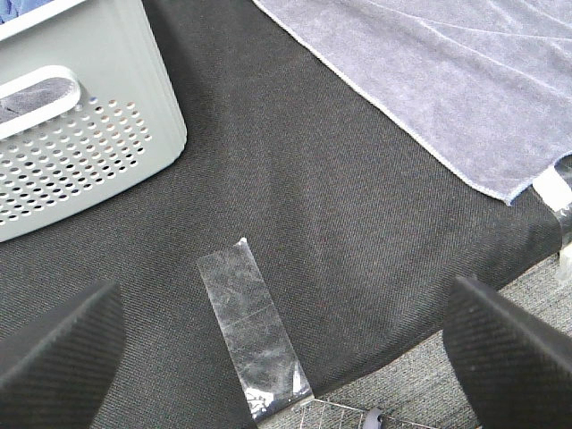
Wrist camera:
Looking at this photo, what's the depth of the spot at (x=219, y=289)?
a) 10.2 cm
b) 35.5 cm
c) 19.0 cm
b
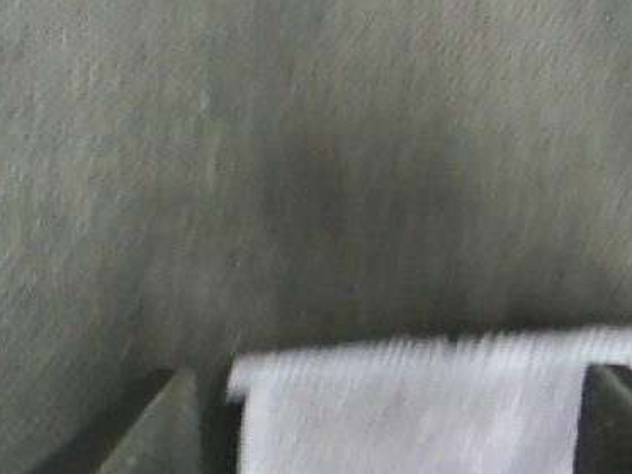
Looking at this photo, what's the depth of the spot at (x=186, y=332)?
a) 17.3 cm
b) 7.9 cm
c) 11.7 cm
a
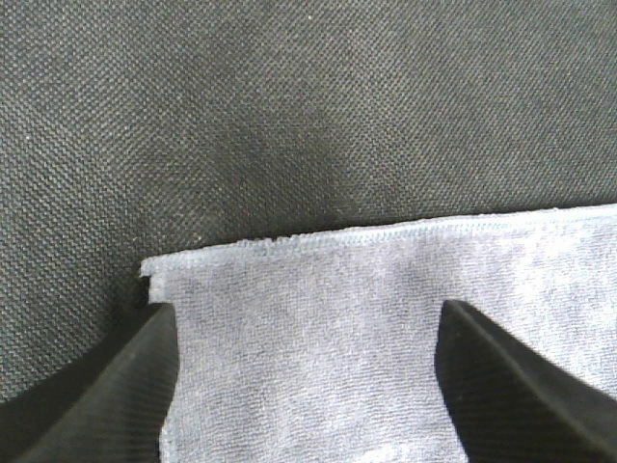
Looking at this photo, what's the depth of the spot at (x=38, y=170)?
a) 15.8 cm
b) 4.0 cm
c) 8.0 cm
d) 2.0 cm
a
